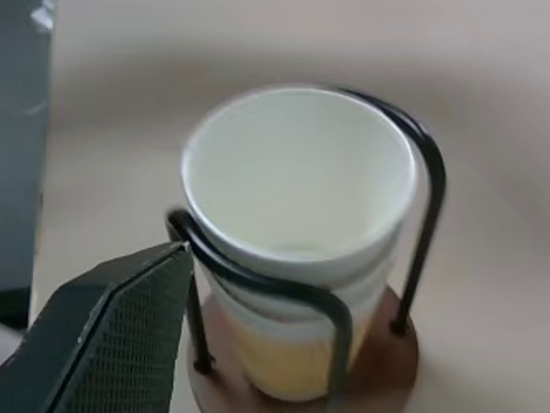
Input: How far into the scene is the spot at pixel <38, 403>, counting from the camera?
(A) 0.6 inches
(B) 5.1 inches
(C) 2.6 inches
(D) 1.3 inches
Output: C
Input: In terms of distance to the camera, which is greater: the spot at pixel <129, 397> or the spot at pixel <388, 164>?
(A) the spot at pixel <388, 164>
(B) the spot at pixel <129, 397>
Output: A
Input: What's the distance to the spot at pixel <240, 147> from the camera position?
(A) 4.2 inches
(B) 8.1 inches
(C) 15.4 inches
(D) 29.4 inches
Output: B
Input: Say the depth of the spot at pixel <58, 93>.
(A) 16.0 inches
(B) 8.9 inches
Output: A
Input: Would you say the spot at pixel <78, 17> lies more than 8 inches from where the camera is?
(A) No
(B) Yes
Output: B
